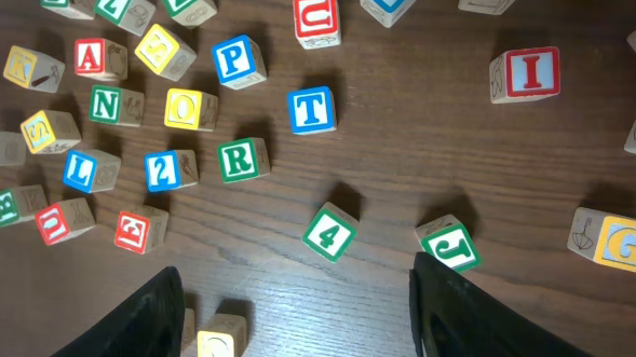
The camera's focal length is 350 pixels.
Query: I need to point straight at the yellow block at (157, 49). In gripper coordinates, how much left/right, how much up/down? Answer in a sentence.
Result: Shift 0.104 m to the left and 0.037 m up.
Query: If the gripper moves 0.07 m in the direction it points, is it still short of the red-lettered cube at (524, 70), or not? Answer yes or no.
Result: yes
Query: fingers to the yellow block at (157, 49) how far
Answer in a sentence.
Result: I estimate 0.242 m.
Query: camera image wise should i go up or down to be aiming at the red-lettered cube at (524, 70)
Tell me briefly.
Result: Should be up.
